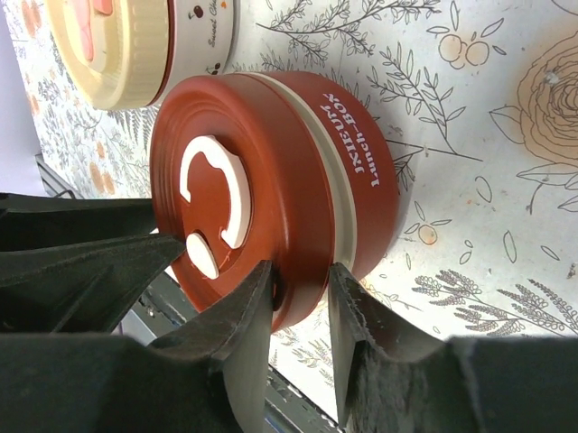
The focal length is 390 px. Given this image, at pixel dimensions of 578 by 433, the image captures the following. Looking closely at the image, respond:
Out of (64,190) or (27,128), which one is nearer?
(64,190)

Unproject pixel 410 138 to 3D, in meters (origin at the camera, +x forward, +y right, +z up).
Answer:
(0.165, 0.052, 0.033)

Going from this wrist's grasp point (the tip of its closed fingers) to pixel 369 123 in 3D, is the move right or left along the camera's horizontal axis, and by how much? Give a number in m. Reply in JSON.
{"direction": "right", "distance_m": 0.028}

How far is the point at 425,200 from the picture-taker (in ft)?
0.553

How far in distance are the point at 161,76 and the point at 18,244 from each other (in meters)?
0.111

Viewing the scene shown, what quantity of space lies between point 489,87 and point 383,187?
52mm

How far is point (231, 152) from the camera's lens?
151 millimetres

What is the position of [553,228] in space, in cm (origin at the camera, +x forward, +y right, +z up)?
(13.4, 9.4, -0.4)

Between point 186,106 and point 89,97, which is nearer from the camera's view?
point 186,106

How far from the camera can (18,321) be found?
0.177 m

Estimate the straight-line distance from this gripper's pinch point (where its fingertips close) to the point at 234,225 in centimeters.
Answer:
3.2

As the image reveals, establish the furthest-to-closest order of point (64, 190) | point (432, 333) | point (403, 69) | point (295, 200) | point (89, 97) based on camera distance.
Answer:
point (64, 190), point (89, 97), point (432, 333), point (403, 69), point (295, 200)

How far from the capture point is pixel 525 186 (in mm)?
137

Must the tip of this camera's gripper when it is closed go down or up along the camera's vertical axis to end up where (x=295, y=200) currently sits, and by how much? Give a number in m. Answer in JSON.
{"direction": "up", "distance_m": 0.025}

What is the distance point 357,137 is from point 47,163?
67.9 cm

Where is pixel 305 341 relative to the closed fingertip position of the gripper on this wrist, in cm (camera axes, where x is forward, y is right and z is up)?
(11.9, 0.7, -6.6)

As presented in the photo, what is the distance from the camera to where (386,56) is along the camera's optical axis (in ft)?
0.533

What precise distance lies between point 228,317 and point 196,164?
9.5 cm

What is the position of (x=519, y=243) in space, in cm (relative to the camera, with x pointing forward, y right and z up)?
(14.4, 8.8, -1.0)

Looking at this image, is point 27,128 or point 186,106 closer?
point 186,106

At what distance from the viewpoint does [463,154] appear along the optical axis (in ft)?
0.493

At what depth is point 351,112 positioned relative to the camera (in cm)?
15.5

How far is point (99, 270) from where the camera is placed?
18.4 centimetres

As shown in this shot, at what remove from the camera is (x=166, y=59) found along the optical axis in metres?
0.204

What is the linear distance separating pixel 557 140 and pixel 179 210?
6.37 inches

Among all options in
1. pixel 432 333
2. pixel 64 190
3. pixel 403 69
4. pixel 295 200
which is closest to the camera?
pixel 295 200

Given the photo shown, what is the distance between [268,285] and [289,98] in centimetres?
6.9
